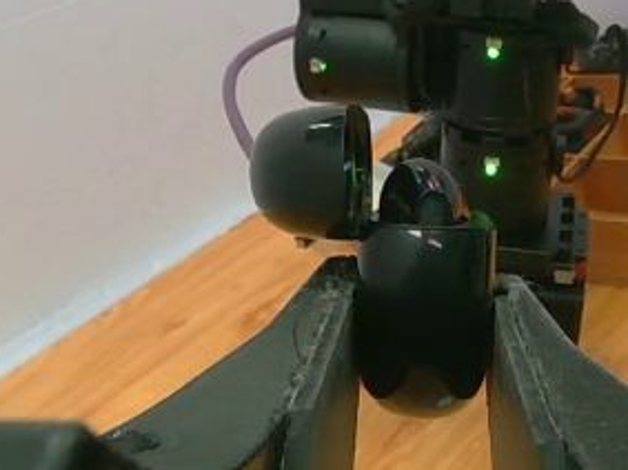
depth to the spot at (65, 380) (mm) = 665
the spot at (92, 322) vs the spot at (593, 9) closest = spot at (92, 322)
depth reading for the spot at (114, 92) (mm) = 769
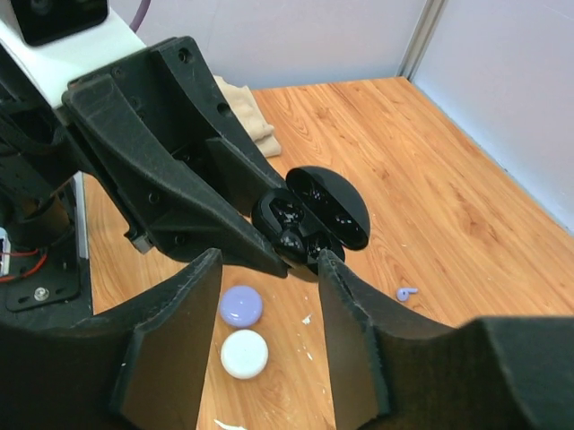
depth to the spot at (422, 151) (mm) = 661
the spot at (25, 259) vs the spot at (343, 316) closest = spot at (343, 316)
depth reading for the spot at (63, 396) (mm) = 50
